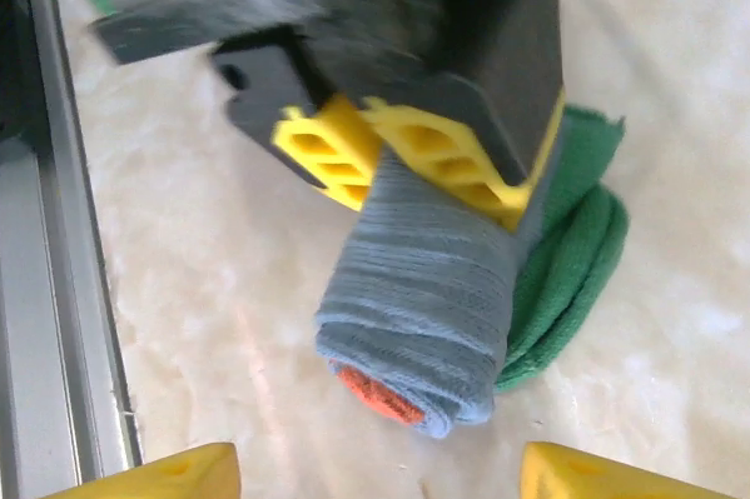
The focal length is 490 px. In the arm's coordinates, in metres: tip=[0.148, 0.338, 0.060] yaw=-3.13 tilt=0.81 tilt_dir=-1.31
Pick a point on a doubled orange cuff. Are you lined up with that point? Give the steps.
Doubled orange cuff: at (383, 402)
Spot straight below the gripper: (425, 461)
Gap right in the picture ≈ -0.005 m
Gap up in the picture ≈ 0.015 m
Picture right, in the arm's axes = (cos(yaw), sin(yaw)) = (cos(-3.13), sin(-3.13)) = (-1.000, -0.012)
Picture up, in the arm's axes = (-sin(yaw), cos(yaw)) = (0.012, -1.000)
Move = gap right × picture right + gap up × picture up = -0.005 × (-1.000, -0.012) + 0.015 × (0.012, -1.000) = (0.005, -0.015) m
Goal = tip + move = (0.148, 0.338) + (0.005, -0.015) = (0.153, 0.323) m
Distance to move = √(0.005² + (-0.015)²) = 0.016 m
Lined up (within 0.02 m)? 0.016 < 0.02, so yes
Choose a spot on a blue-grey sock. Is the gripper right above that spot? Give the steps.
Blue-grey sock: at (415, 314)
Spot straight below the gripper: (425, 461)
Gap right in the picture ≈ 0.006 m (measured in the arm's xy plane; from this camera angle, the point appears left of the landing spot)
Gap up in the picture ≈ 0.031 m
Picture right, in the arm's axes = (cos(yaw), sin(yaw)) = (cos(-3.13), sin(-3.13)) = (-1.000, -0.012)
Picture up, in the arm's axes = (-sin(yaw), cos(yaw)) = (0.012, -1.000)
Move = gap right × picture right + gap up × picture up = 0.006 × (-1.000, -0.012) + 0.031 × (0.012, -1.000) = (-0.006, -0.031) m
Goal = tip + move = (0.148, 0.338) + (-0.006, -0.031) = (0.142, 0.307) m
Distance to move = √((-0.006)² + (-0.031)²) = 0.032 m
Lined up (within 0.02 m)? 0.032 ≥ 0.02, so no
